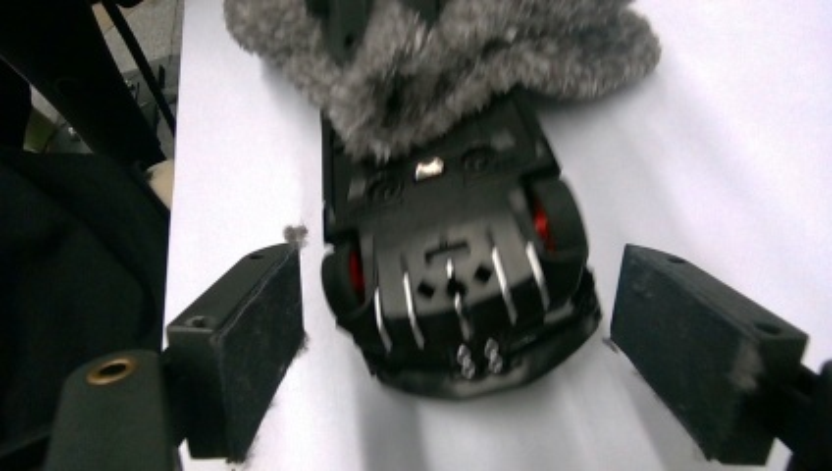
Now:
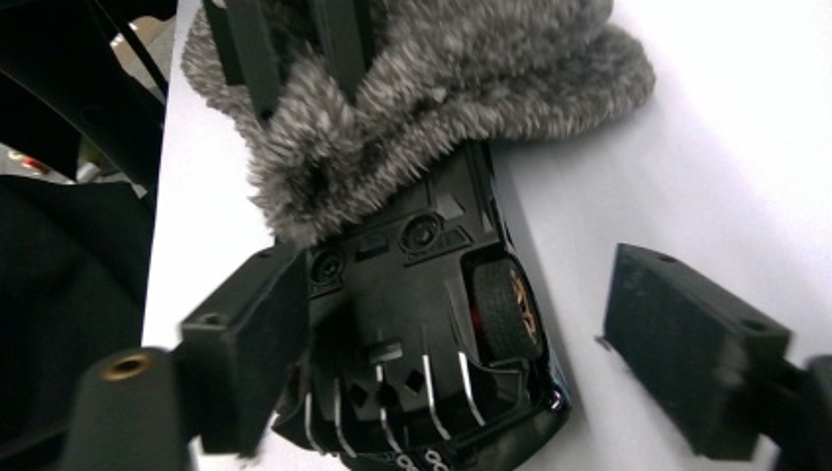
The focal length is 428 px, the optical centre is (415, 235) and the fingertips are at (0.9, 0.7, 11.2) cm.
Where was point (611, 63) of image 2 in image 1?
[625, 36]
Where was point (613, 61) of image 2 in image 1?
[627, 34]
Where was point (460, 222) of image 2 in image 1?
[513, 152]
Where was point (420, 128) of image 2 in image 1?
[488, 65]
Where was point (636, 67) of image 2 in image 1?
[646, 39]
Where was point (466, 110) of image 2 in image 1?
[526, 56]
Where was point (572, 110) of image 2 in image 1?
[597, 73]
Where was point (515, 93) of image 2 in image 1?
[559, 51]
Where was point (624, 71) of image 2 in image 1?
[638, 41]
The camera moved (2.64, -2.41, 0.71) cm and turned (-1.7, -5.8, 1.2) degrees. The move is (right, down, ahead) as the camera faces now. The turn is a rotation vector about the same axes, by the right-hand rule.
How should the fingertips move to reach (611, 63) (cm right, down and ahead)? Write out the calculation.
Same point in image 1: (625, 36)
Lens distortion: small
With the camera's turn undone = (625, 36) rotated by (1.7, 5.8, -1.2) degrees = (681, 3)
Disparity in x = 681 - 611 = 70 px
Pixels from centre = 681 - 415 = 266 px
Depth = (focal length × move right - pixels from centre × move ahead) / disparity = (428 × 2.64 - 266 × 0.71) / 70 = (1129.92 - 188.86) / 70 = 941.06 / 70 = 13.4 cm
Right of the camera = (x - centre x) × depth / focal length = (611 - 415) × 13.4 / 428 = 6.1 cm
Down from the camera = (y - centre y) × depth / focal length = (63 - 235) × 13.4 / 428 = -5.4 cm
From the fingertips = (right, down, depth) - fingertips = (6.1, -5.4, 13.4) - (0.9, 0.7, 11.2) = (5.2, -6.1, 2.2) cm
Would closing now pinch that exact spot? no
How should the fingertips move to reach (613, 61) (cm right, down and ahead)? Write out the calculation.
Same point in image 1: (627, 34)
Lens distortion: small
With the camera's turn undone = (627, 34) rotated by (1.7, 5.8, -1.2) degrees = (683, 1)
Disparity in x = 683 - 613 = 70 px
Pixels from centre = 683 - 415 = 268 px
Depth = (focal length × move right - pixels from centre × move ahead) / disparity = (428 × 2.64 - 268 × 0.71) / 70 = (1129.92 - 190.28) / 70 = 939.64 / 70 = 13.4 cm
Right of the camera = (x - centre x) × depth / focal length = (613 - 415) × 13.4 / 428 = 6.2 cm
Down from the camera = (y - centre y) × depth / focal length = (61 - 235) × 13.4 / 428 = -5.4 cm
From the fingertips = (right, down, depth) - fingertips = (6.2, -5.4, 13.4) - (0.9, 0.7, 11.2) = (5.3, -6.1, 2.2) cm
Would closing now pinch that exact spot? no
